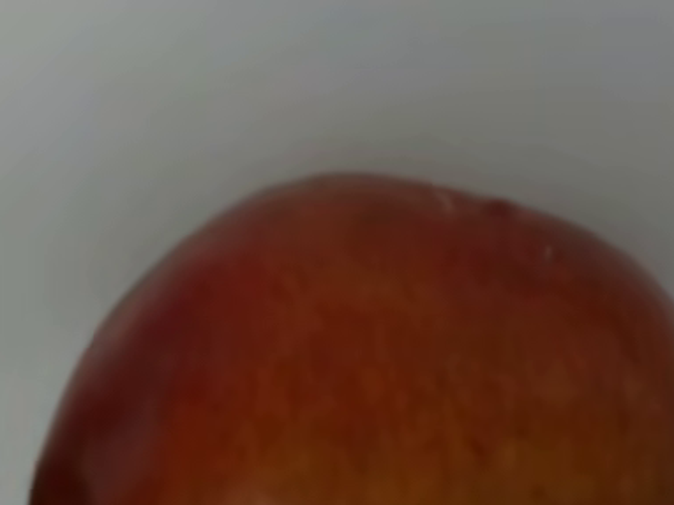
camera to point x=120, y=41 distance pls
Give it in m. Looks like 0.137m.
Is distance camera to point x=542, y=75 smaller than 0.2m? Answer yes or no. Yes
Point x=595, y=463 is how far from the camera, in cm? Maybe 9.0cm.
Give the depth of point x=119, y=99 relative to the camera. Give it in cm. It's about 14.0cm away.
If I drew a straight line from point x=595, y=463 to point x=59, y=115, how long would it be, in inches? Approximately 3.3in.
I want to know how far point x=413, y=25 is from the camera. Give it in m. Estimated at 0.140m.
